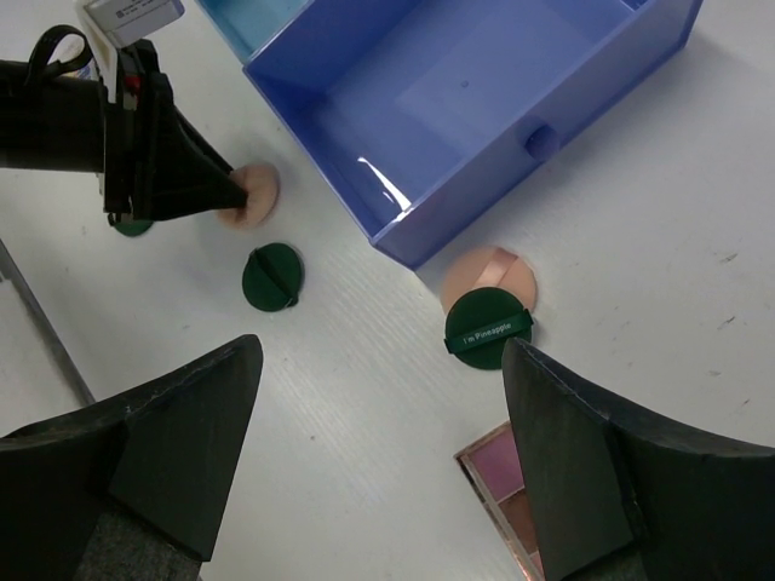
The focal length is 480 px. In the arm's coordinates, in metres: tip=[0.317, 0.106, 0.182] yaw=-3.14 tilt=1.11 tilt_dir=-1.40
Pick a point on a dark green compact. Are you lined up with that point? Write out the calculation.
Dark green compact: pixel (488, 315)
Going straight down, the gripper lands at: (472, 369)
Gap right in the image ≈ 0.013 m
Gap up in the image ≈ 0.031 m
Image right, in the arm's axes = (cos(yaw), sin(yaw)) = (cos(-3.14), sin(-3.14)) = (-1.000, -0.002)
Image up, in the arm's axes = (-sin(yaw), cos(yaw)) = (0.002, -1.000)
Move = gap right × image right + gap up × image up = 0.013 × (-1.000, -0.002) + 0.031 × (0.002, -1.000) = (-0.013, -0.031) m
Goal = tip + move = (0.317, 0.106) + (-0.013, -0.031) = (0.304, 0.075) m
Distance to move = √((-0.013)² + (-0.031)²) = 0.034 m
Lined up (within 0.02 m)? 0.034 ≥ 0.02, so no
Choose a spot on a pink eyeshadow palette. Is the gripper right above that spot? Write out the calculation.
Pink eyeshadow palette: pixel (491, 466)
Going straight down, the gripper lands at: (472, 369)
Gap right in the image ≈ 0.010 m
Gap up in the image ≈ -0.058 m
Image right, in the arm's axes = (cos(yaw), sin(yaw)) = (cos(-3.14), sin(-3.14)) = (-1.000, -0.002)
Image up, in the arm's axes = (-sin(yaw), cos(yaw)) = (0.002, -1.000)
Move = gap right × image right + gap up × image up = 0.010 × (-1.000, -0.002) + (-0.058) × (0.002, -1.000) = (-0.010, 0.058) m
Goal = tip + move = (0.317, 0.106) + (-0.010, 0.058) = (0.307, 0.164) m
Distance to move = √((-0.010)² + 0.058²) = 0.059 m
Lined up (within 0.02 m)? 0.059 ≥ 0.02, so no
